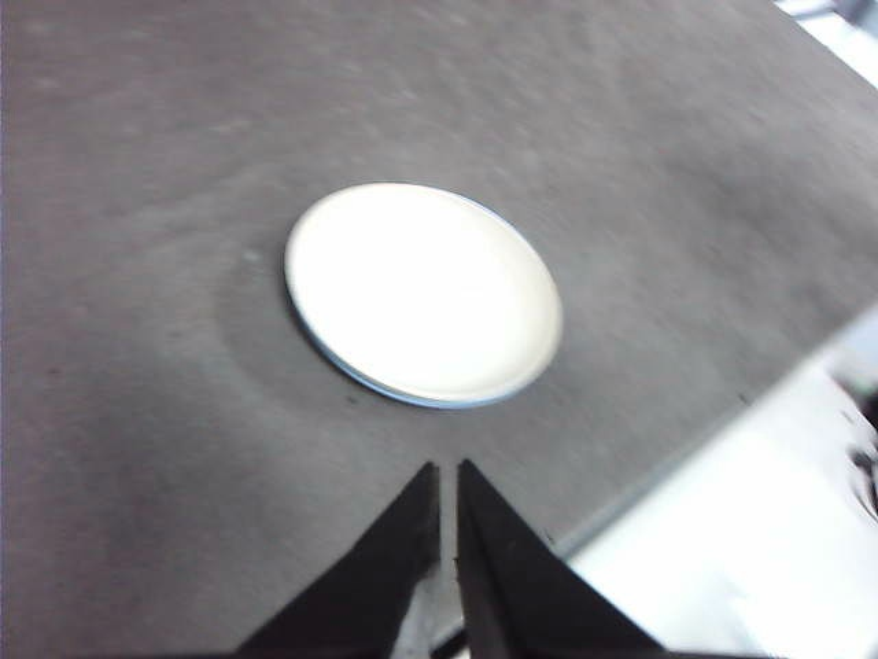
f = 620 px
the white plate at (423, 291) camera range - 19.0 in
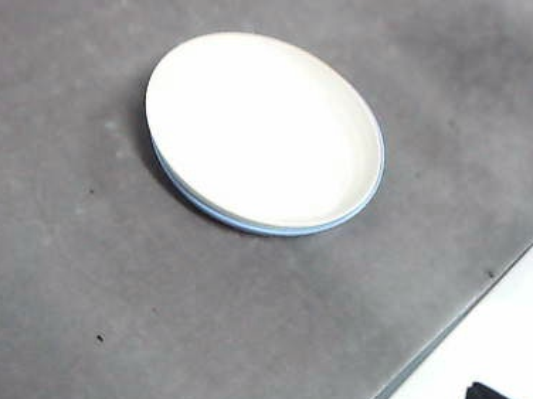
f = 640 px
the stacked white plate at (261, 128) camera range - 21.8 in
